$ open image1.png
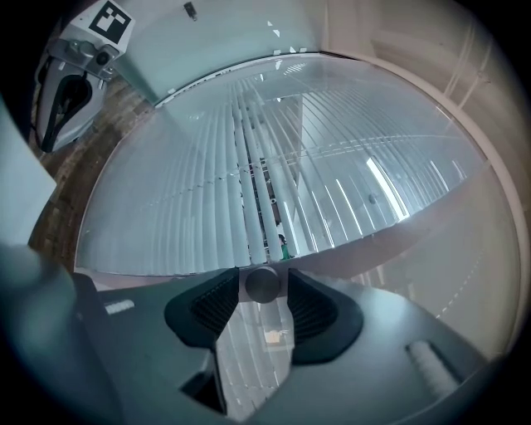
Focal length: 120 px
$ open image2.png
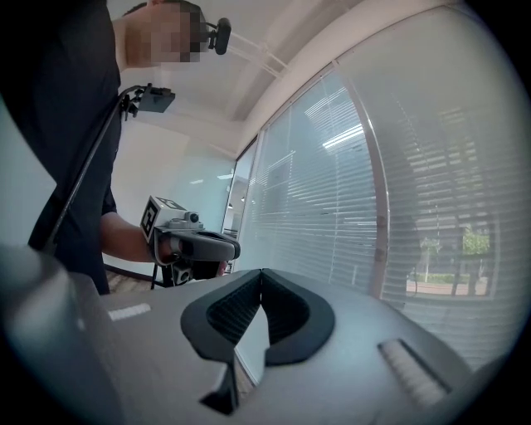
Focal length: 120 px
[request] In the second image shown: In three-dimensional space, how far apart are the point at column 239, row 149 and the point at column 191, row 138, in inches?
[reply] 30.5 in
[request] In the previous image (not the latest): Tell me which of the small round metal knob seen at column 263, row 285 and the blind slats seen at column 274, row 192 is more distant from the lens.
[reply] The blind slats
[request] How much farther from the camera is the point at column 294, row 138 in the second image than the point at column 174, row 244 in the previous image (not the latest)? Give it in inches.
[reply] 24.4 in
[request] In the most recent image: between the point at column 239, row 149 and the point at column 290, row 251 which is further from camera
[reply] The point at column 239, row 149
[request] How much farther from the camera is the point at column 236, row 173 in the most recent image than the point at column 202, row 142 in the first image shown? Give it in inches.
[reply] 67.8 in
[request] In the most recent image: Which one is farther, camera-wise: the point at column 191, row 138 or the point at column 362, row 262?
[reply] The point at column 191, row 138
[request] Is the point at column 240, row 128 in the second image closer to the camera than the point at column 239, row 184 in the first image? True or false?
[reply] False
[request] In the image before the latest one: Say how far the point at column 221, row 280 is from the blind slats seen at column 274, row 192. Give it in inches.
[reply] 4.9 in
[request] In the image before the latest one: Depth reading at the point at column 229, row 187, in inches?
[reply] 7.3 in
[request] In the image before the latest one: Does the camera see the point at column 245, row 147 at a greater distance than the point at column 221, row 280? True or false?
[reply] True
